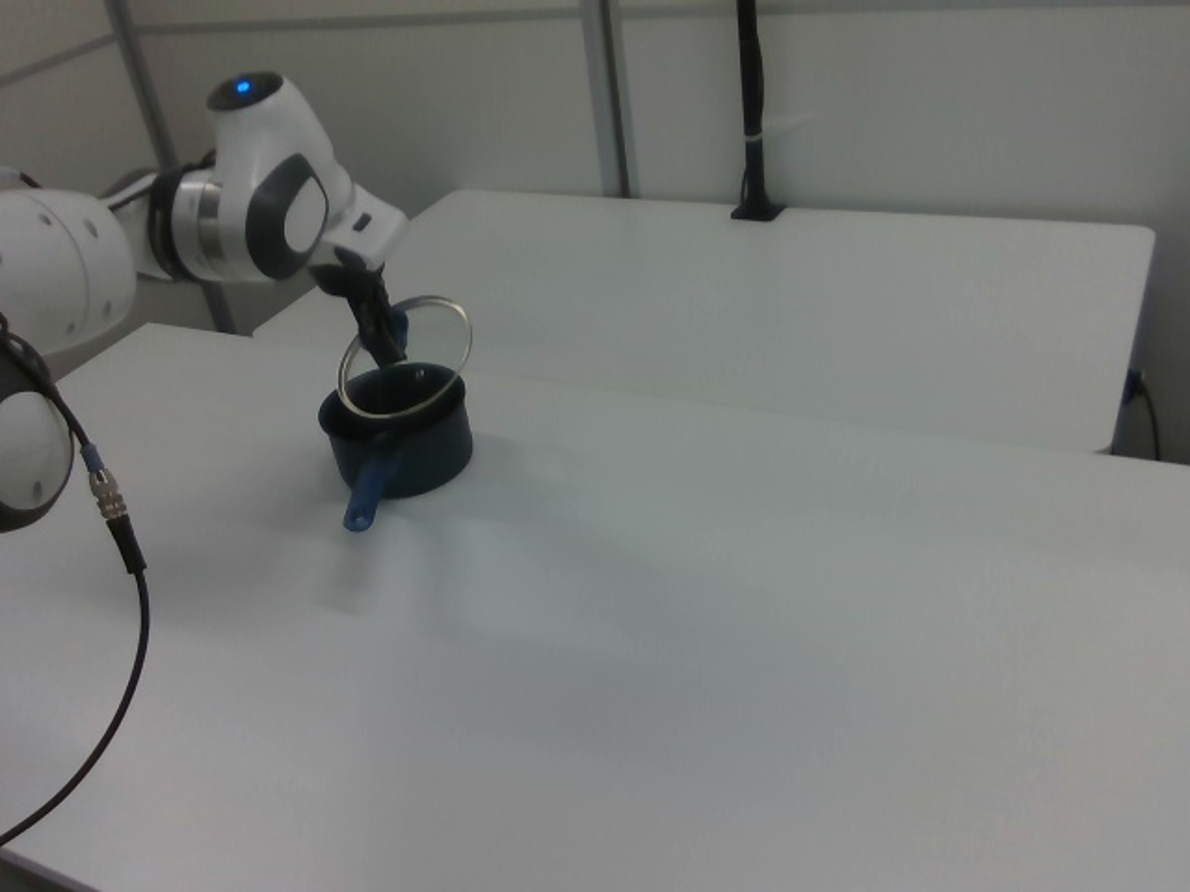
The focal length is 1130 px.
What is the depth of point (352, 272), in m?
1.127
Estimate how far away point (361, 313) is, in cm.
115.8
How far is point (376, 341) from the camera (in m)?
1.169
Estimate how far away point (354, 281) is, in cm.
113.5
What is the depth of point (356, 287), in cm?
114.1
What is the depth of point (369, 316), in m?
1.155
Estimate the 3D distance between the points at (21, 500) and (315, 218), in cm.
43.6
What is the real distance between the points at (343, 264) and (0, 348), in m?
0.482
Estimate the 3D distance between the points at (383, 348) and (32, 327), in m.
0.494
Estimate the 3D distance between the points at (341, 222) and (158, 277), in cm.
17.2
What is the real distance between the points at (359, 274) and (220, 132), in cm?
20.9
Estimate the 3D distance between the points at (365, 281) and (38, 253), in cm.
44.5
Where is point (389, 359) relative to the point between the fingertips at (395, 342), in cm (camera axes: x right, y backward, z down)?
0.1, 3.9, 2.2
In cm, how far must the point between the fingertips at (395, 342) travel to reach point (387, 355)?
4.7
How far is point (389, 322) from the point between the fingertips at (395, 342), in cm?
7.3
